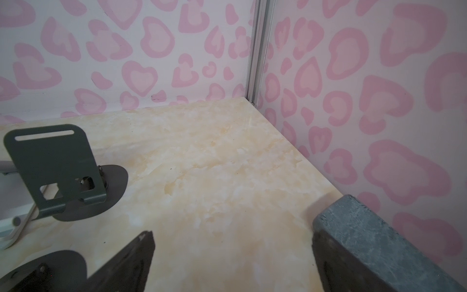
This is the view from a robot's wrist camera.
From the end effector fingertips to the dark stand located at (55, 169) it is 198 mm.
